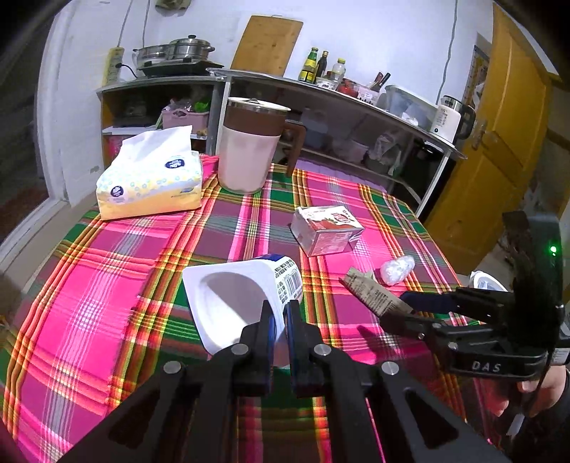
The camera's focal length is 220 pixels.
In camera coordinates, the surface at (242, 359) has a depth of 0.07 m.
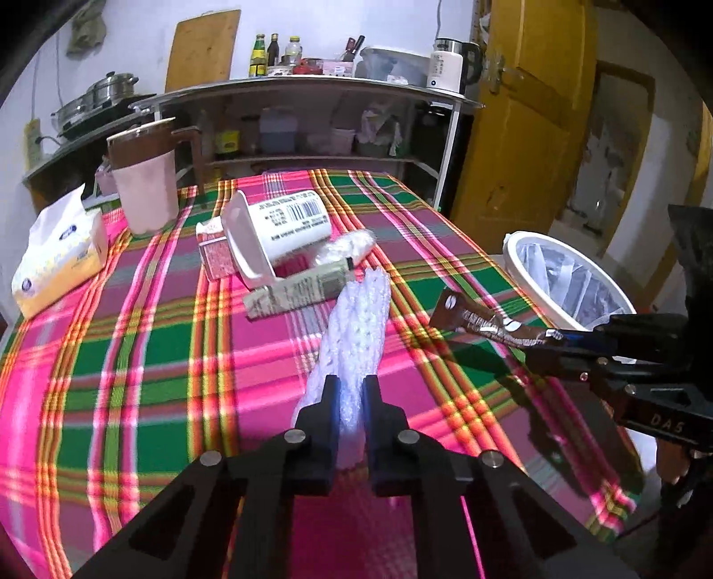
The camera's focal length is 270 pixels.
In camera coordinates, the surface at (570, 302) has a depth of 0.36 m.
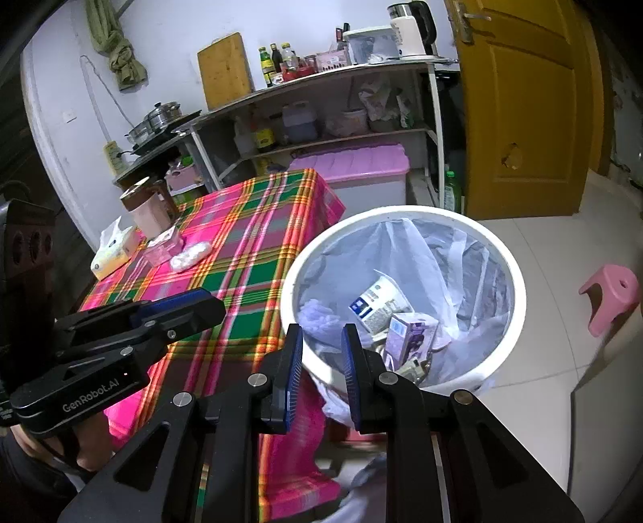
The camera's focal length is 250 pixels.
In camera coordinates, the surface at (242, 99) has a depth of 0.75 m.
